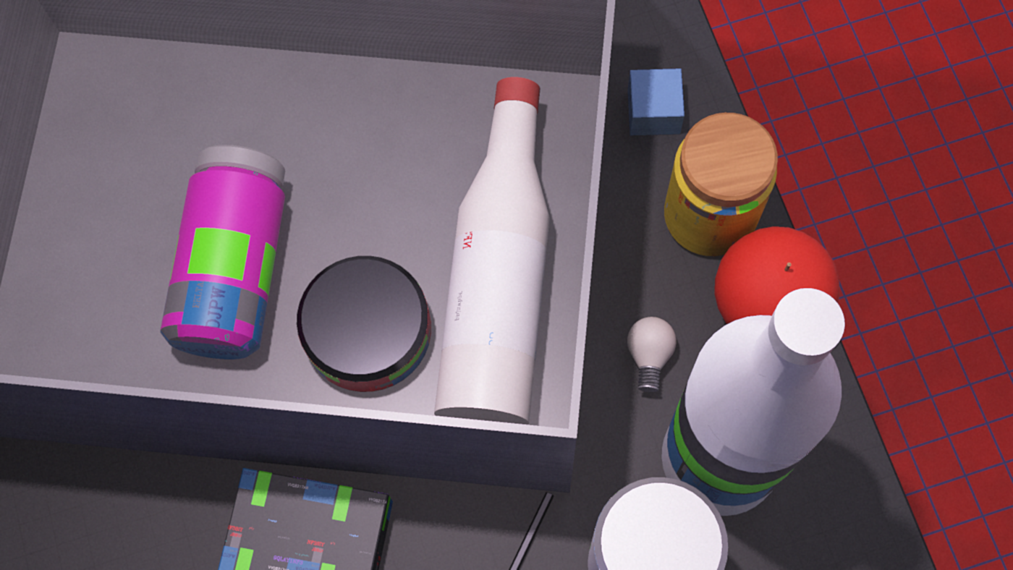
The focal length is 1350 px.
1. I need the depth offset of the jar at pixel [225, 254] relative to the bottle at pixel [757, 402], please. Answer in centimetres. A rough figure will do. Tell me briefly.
Roughly 20 cm farther from the camera.
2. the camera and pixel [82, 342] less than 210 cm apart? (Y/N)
Y
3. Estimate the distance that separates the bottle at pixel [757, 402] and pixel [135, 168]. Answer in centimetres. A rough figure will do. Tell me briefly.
Roughly 50 cm.
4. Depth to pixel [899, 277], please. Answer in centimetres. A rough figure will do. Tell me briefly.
It's about 164 cm away.
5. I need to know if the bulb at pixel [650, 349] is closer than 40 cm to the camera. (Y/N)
N
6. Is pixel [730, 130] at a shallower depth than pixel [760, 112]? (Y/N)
Y
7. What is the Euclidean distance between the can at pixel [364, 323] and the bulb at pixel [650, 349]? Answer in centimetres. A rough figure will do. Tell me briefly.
About 18 cm.
